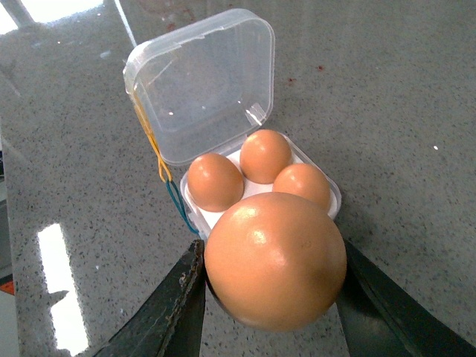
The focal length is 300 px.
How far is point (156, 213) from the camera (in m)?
0.262
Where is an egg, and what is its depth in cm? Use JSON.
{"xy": [277, 259], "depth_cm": 7.4}
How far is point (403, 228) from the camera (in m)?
0.230
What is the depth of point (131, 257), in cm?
23.9
